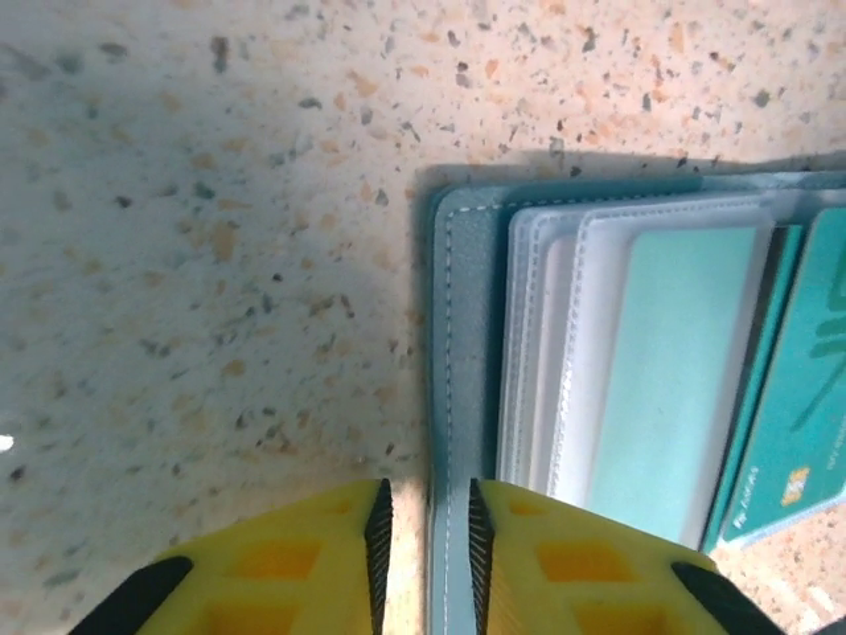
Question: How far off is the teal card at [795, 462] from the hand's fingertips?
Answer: It measures 10.7 centimeters.

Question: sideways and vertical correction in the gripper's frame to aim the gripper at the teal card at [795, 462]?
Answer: Move the gripper 9.7 centimeters to the right and 2.4 centimeters down.

